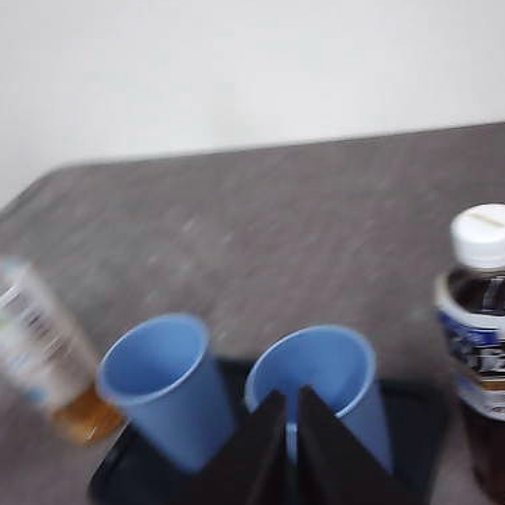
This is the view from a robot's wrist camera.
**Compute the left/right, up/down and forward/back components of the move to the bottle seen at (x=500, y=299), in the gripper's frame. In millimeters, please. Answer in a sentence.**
Measured from the fingertips in the tool frame, the bottle seen at (x=500, y=299) lies 99mm right, 47mm down and 155mm forward.

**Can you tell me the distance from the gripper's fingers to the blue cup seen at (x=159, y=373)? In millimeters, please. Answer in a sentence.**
The gap between the jaw tips and the blue cup seen at (x=159, y=373) is about 372mm.

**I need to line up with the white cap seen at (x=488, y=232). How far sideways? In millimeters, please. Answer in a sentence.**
The lateral shift required before the jaws line up with the white cap seen at (x=488, y=232) is 91mm right.

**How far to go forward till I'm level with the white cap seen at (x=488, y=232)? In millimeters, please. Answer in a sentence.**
Looking down the gripper's axis, the fingertips are behind the white cap seen at (x=488, y=232) by 161mm.

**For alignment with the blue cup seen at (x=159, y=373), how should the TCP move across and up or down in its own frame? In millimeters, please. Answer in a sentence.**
The sideways and vertical offset from the gripper's axis to the blue cup seen at (x=159, y=373) is 101mm left and 181mm down.

